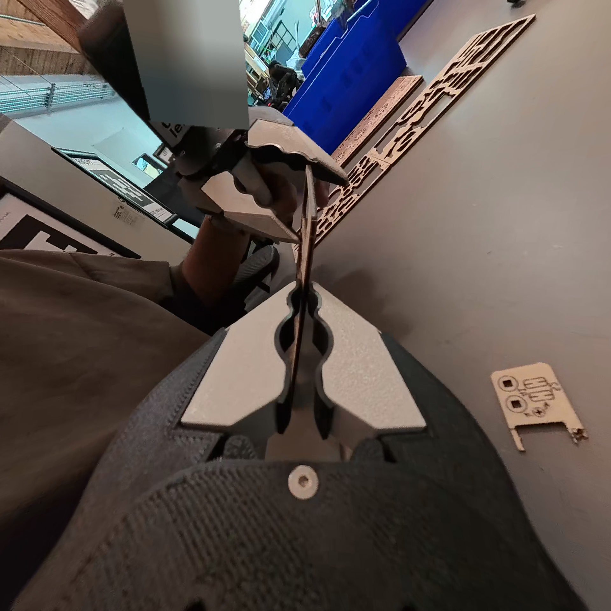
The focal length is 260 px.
From where the camera sits, does the spot at (355, 438) lie nearer than the spot at (89, 393)? Write 1 for yes and 0 for no.
=> 1
camera distance: the spot at (390, 356) less than the spot at (170, 249)? Write 1 for yes and 0 for no.
=> 1
What distance separates the spot at (576, 452) from the camera? [mm]
=> 93
